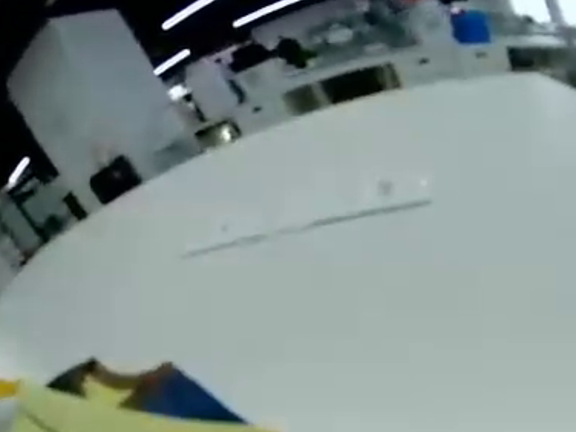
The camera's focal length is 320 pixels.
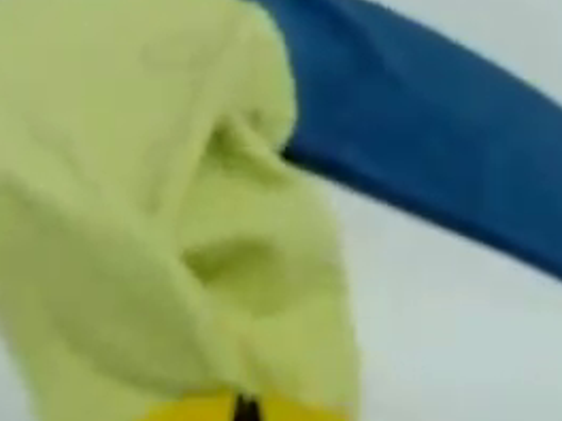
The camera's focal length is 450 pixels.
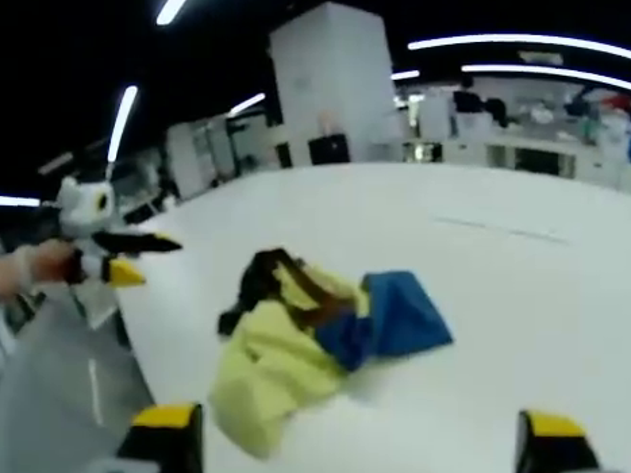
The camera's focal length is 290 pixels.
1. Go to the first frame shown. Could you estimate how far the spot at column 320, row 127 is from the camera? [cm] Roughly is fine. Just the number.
70
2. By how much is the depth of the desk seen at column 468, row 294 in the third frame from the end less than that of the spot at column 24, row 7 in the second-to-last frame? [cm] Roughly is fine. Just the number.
6
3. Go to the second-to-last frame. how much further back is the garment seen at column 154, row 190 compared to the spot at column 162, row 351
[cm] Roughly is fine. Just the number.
3
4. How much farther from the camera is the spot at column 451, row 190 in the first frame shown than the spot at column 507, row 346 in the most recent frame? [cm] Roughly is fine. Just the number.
8
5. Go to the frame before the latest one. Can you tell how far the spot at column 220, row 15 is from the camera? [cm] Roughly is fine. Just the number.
24
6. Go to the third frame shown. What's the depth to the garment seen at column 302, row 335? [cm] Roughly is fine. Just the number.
28
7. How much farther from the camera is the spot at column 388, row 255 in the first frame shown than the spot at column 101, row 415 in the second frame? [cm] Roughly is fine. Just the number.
13
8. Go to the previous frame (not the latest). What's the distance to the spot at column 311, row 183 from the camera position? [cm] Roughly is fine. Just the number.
18
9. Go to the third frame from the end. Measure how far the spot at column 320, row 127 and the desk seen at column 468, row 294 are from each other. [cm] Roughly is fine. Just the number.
57
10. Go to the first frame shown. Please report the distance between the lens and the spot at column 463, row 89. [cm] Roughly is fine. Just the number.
62
